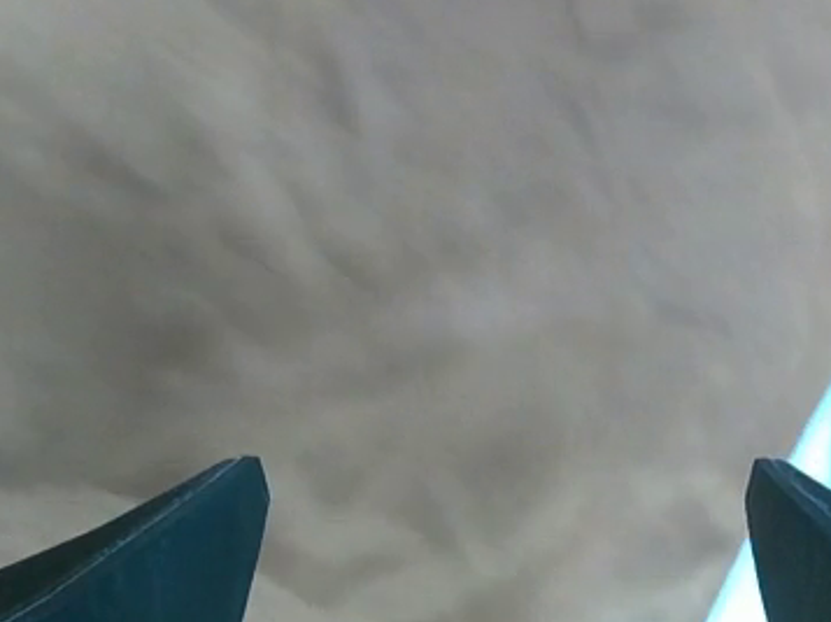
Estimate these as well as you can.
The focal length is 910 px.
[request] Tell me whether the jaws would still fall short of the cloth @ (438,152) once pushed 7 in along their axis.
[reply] no
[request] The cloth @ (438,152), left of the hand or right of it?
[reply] left
